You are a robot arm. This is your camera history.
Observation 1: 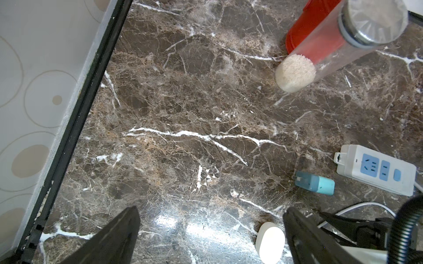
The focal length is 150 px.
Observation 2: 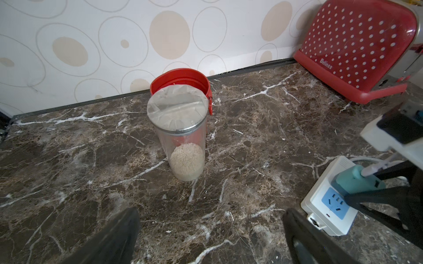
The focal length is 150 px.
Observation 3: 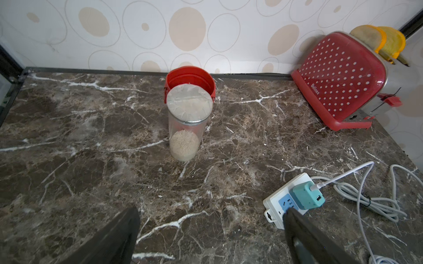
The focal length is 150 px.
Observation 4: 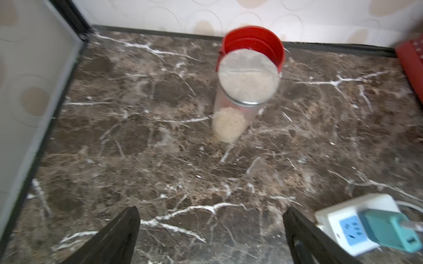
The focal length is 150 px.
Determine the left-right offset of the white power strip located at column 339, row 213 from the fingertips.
8.3 inches right
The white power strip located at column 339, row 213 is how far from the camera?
approximately 9.5 inches
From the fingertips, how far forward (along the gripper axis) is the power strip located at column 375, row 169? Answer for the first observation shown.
approximately 6.0 inches
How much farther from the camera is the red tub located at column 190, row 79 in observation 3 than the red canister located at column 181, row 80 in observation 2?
1.8 inches
